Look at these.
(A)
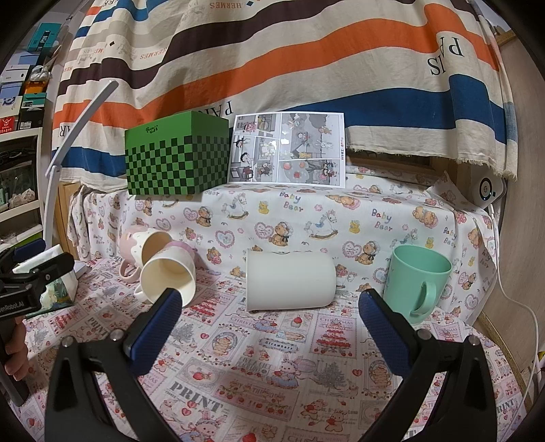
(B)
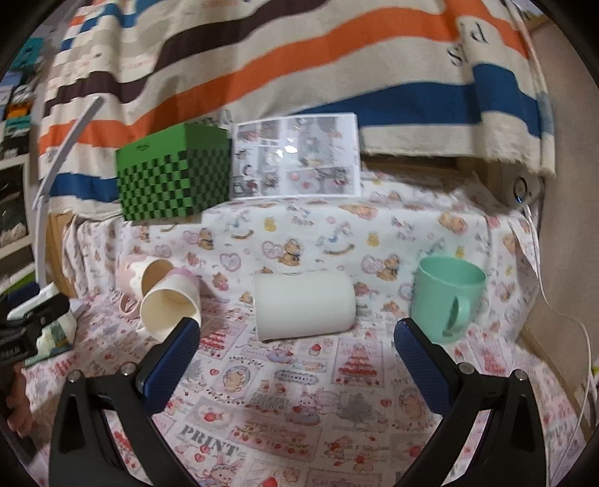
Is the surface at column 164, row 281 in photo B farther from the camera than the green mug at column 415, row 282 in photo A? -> Yes.
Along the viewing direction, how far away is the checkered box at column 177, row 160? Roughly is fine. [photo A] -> 29 cm.
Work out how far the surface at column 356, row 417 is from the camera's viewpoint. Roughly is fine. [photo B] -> 15 cm.
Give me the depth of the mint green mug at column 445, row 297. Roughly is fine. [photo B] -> 20 cm.
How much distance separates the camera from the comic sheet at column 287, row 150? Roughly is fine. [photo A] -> 37 cm.
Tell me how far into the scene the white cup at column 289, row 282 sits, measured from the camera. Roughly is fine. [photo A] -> 24 cm.
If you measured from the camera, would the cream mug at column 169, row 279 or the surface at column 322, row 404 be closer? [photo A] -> The surface at column 322, row 404.
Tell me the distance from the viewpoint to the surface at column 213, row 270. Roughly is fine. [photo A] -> 37 cm.
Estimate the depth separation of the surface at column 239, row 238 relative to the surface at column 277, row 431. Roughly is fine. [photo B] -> 17 cm.
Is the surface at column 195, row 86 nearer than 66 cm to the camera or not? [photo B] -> Yes.
